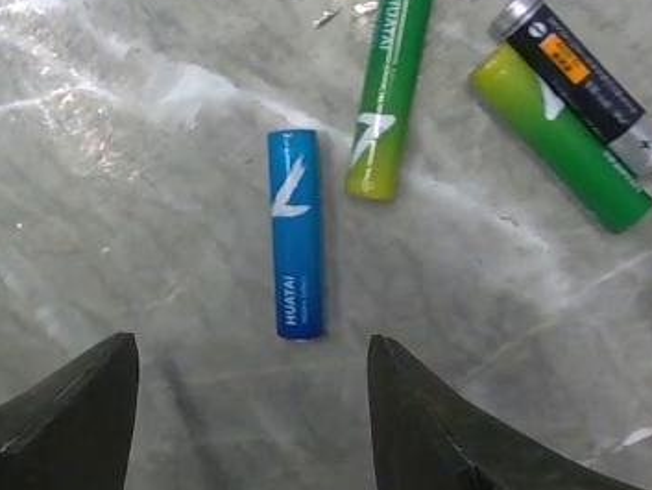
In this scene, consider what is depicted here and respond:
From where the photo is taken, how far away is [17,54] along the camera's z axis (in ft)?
0.501

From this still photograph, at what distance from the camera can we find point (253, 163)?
155mm

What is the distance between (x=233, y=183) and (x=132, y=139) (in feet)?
0.079

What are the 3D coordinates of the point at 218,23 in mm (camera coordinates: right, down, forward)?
(-22, -46, 151)

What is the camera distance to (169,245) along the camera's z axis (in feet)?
0.519

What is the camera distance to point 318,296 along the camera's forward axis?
151 millimetres

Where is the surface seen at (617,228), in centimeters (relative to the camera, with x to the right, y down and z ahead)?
(5.7, -0.3, 14.7)

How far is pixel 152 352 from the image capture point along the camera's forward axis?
16.2 cm

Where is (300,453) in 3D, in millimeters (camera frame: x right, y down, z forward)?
(-6, 48, 164)

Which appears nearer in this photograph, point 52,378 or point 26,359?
point 52,378

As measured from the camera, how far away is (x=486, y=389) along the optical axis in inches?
6.32

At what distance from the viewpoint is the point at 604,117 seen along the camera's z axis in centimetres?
14.2

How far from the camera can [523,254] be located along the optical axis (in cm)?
15.6

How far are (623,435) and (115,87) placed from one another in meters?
0.133

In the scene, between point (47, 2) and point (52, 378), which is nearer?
point (52, 378)

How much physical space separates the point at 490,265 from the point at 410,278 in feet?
0.055

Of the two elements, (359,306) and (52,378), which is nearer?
(52,378)

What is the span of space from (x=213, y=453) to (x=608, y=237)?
0.323 feet

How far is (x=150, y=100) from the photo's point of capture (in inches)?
6.04

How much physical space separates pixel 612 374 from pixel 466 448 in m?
0.084
